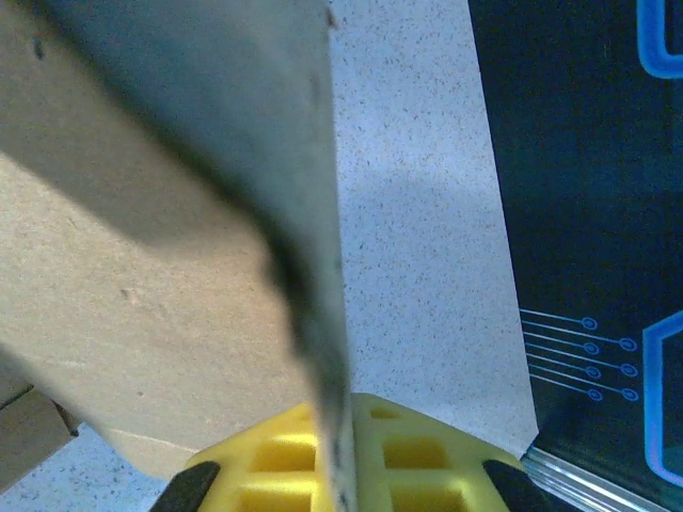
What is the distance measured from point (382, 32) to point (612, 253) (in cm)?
31.7

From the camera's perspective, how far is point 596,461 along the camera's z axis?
22.76 inches

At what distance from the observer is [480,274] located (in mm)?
482

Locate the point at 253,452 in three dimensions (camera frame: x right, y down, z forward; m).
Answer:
(-0.014, 0.031, 0.066)

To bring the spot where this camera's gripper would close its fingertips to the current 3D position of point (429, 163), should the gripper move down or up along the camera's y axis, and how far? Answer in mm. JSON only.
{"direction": "up", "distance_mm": 128}

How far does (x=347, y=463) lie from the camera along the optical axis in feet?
0.204

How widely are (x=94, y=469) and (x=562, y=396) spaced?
555 millimetres

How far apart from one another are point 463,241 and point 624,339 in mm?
214

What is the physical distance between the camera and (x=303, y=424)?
0.246ft

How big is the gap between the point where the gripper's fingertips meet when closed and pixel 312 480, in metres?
0.035

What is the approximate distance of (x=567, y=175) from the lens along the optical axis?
0.424 m

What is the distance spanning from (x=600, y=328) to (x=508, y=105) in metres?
0.275

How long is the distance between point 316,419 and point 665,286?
460 millimetres

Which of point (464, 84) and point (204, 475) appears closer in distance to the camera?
point (204, 475)

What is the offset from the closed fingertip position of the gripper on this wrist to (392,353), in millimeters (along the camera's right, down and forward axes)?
(46, 55, 309)

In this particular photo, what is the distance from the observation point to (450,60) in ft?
1.329

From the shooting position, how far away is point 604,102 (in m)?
0.370

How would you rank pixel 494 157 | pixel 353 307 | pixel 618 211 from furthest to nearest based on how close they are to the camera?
pixel 494 157, pixel 618 211, pixel 353 307

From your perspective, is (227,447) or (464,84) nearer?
(227,447)

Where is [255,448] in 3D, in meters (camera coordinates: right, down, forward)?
(-0.014, 0.031, 0.067)

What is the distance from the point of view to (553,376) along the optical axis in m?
0.563

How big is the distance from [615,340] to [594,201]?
6.75 inches

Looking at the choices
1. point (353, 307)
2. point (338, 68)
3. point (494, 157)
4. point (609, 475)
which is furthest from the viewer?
point (609, 475)

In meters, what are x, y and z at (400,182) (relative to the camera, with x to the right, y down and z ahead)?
(0.053, -0.071, 0.381)

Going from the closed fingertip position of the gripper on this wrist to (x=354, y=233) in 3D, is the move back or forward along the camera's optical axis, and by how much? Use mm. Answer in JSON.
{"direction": "forward", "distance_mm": 261}

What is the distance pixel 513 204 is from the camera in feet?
1.583

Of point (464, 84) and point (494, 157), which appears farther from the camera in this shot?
point (494, 157)
